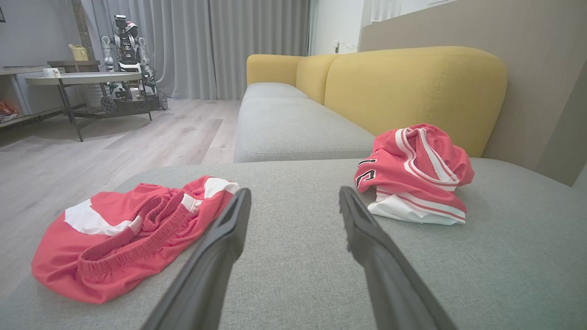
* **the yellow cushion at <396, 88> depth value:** 33.0 inches
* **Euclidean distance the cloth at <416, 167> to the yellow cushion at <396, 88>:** 23.6 inches
